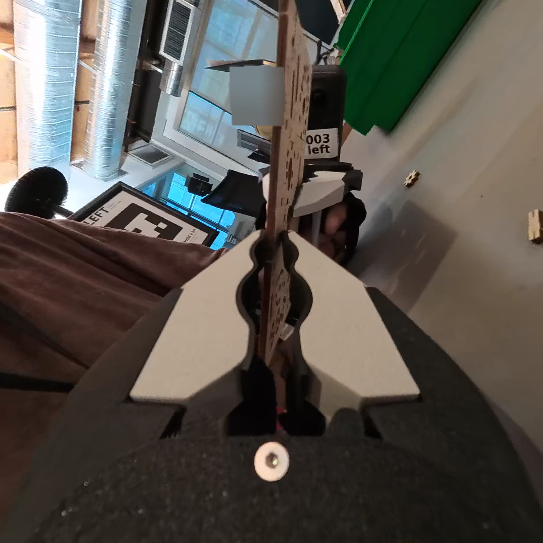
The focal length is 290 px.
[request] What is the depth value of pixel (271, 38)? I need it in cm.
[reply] 417.4 cm.
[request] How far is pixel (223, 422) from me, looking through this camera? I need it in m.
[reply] 0.074 m.
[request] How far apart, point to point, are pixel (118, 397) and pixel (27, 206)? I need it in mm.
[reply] 2008 mm.
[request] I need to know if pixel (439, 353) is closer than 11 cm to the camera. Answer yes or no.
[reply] Yes.
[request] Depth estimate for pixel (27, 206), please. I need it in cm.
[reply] 157.0 cm.
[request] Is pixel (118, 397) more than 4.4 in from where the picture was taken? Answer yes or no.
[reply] No.
